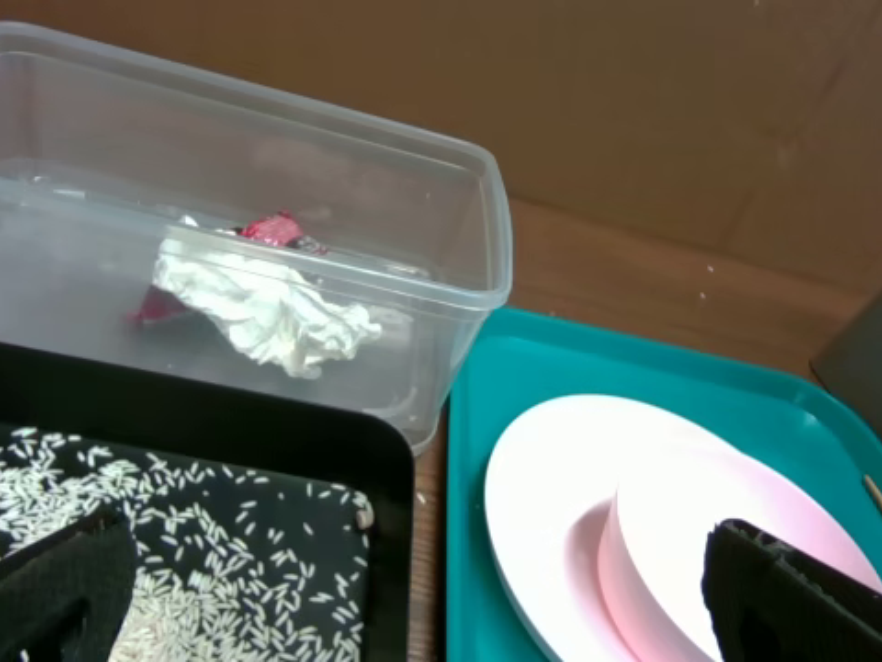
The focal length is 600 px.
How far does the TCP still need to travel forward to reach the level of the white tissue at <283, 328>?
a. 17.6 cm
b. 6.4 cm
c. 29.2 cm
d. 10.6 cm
a
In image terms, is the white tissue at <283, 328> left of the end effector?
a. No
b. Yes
b
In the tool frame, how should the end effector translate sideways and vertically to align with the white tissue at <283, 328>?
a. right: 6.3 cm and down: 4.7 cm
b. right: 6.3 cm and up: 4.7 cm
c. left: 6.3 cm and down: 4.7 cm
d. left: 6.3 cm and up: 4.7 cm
c
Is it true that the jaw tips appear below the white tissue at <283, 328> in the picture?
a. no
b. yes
b
